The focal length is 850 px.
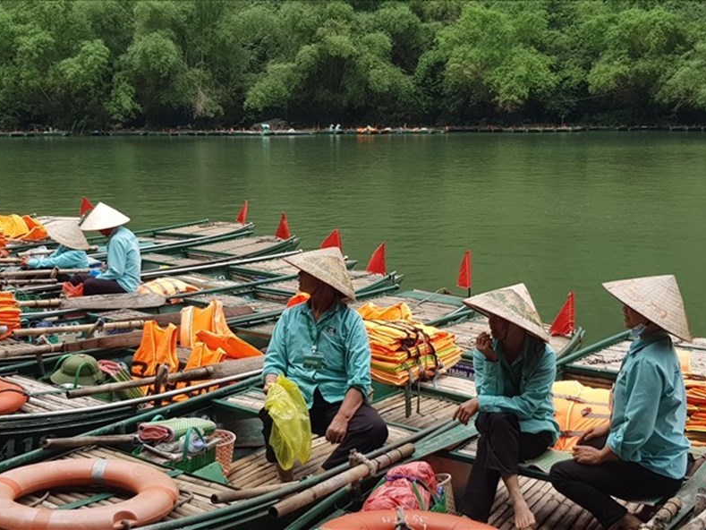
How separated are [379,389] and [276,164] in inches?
1059

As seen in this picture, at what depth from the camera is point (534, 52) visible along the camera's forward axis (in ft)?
159

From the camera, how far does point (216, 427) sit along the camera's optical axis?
5808 millimetres

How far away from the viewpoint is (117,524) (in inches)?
157

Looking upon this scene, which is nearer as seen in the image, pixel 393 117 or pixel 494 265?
pixel 494 265

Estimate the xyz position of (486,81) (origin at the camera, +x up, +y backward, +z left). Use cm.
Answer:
(1015, -4730, -736)

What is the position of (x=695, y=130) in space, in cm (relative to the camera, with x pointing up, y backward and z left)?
(731, -4664, -1859)

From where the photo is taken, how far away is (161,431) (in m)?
5.23

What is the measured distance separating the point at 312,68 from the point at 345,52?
2.44 meters

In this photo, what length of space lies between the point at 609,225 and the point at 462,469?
14.5 m

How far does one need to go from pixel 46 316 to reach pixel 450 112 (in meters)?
45.1

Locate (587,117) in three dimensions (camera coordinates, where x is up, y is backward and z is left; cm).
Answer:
(850, -4954, -1353)

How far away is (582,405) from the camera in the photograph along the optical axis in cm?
562

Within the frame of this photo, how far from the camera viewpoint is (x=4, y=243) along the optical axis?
10464mm

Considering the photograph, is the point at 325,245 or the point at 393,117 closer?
the point at 325,245

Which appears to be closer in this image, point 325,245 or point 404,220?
point 325,245

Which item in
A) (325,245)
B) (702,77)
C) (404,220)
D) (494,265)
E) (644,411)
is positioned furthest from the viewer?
(702,77)

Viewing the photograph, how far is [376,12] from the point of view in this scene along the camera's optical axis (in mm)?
51619

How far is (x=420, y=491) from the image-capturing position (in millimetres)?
4243

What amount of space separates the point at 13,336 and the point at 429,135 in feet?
137

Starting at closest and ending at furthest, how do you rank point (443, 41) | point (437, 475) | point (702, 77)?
point (437, 475), point (702, 77), point (443, 41)

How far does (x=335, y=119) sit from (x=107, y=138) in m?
13.6

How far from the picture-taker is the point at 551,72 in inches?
1892
